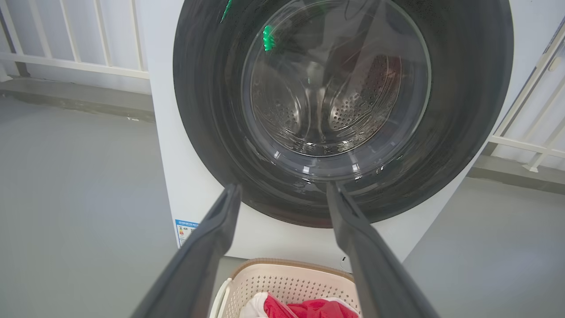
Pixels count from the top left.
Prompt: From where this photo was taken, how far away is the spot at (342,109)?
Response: Relative to the camera, the spot at (342,109) sits at a depth of 39 centimetres.

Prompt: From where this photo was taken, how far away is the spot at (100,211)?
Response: Relative to the camera, the spot at (100,211) sits at a depth of 64 centimetres.

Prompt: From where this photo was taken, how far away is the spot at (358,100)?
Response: Relative to the camera, the spot at (358,100) sits at a depth of 38 centimetres.

